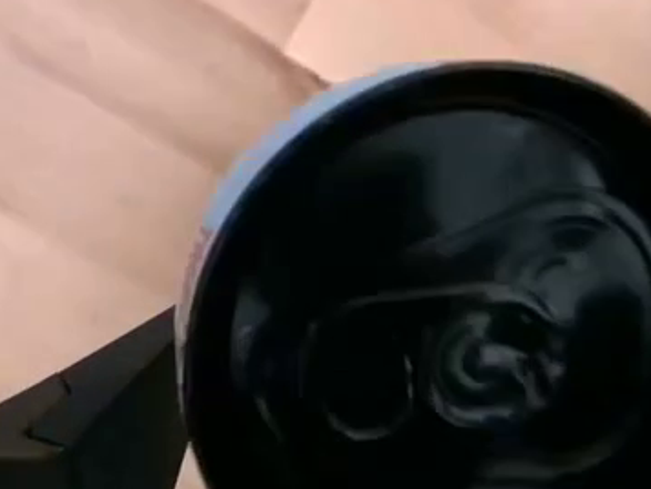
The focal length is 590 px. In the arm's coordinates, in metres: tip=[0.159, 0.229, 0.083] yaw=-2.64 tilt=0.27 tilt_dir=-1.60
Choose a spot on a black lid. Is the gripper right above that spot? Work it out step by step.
Black lid: at (465, 325)
Going straight down, the gripper lands at: (375, 319)
Error right in the image ≈ 0.007 m
Error up in the image ≈ 0.006 m
Image right, in the arm's axes = (cos(yaw), sin(yaw)) = (cos(-2.64), sin(-2.64)) = (-0.877, -0.481)
Image up, in the arm's axes = (-sin(yaw), cos(yaw)) = (0.481, -0.877)
Move = error right × image right + error up × image up = 0.007 × (-0.877, -0.481) + 0.006 × (0.481, -0.877) = (-0.003, -0.009) m
Goal = tip + move = (0.159, 0.229) + (-0.003, -0.009) = (0.156, 0.220) m
Length of the move = √((-0.003)² + (-0.009)²) = 0.009 m
Lined up (within 0.02 m)? 0.009 < 0.02, so yes
